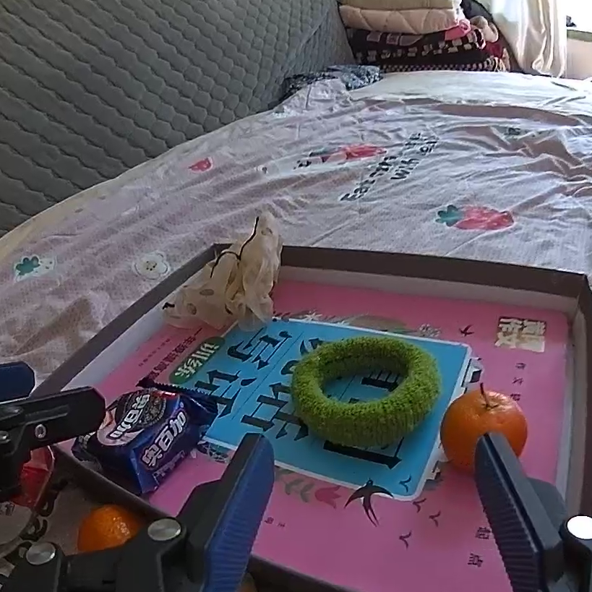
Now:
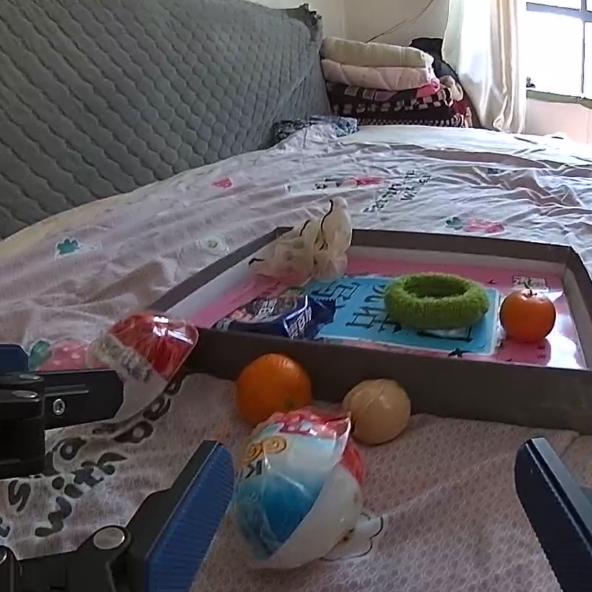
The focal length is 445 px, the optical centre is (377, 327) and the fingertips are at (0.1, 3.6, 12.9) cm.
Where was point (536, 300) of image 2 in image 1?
[495, 415]
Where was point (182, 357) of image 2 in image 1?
[41, 486]
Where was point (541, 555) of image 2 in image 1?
out of view
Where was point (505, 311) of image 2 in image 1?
[447, 427]
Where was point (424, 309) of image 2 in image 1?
[334, 418]
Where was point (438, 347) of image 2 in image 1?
[344, 477]
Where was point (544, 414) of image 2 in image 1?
out of view
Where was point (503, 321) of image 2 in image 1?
[444, 438]
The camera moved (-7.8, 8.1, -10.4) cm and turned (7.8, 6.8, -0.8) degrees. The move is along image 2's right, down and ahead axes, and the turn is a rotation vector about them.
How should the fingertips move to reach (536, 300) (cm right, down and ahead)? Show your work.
Same point in image 1: (495, 415)
Lens distortion: small
Corrected for the turn = (495, 415) rotated by (-7.8, -6.8, 0.8) degrees = (441, 478)
Disparity in y = 478 - 300 = 178 px
Pixels from centre = 478 - 327 = 151 px
Depth = (focal length * move down - pixels from centre * move ahead) / disparity = (445 * 8.1 - 151 * (-10.4)) / 178 = (3604.5 - (-1570.4)) / 178 = 5174.9 / 178 = 29.1 cm
Right of the camera: about 10.8 cm
Down from the camera: about -1.9 cm
From the fingertips = (right, down, depth) - fingertips = (10.8, -1.9, 29.1) - (0.1, 3.6, 12.9) = (10.7, -5.5, 16.2) cm
If I closed now, would that point be between the fingertips? no
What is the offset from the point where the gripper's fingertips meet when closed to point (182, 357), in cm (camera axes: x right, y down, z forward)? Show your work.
Same point in image 1: (41, 486)
Lens distortion: too large to triangulate
Estimated depth: about 23.8 cm
Right of the camera: about -11.2 cm
Down from the camera: about 1.7 cm
From the fingertips = (right, down, depth) - fingertips = (-11.2, 1.7, 23.8) - (0.1, 3.6, 12.9) = (-11.3, -1.9, 10.9) cm
If I closed now, would that point be between the fingertips? no
